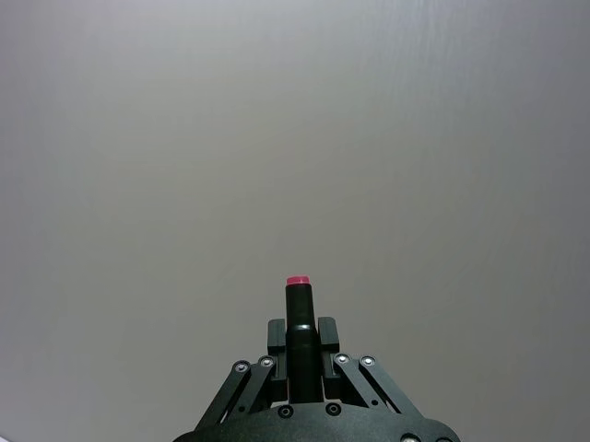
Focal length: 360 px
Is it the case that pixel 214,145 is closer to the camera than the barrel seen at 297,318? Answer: No.
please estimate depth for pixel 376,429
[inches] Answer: Roughly 3.8 in.
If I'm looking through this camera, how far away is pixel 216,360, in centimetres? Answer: Roughly 38.3 cm.
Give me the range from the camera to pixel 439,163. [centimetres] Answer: Roughly 30.4 cm.
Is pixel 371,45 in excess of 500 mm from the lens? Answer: No.
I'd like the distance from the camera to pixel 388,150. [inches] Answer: Roughly 12.7 in.
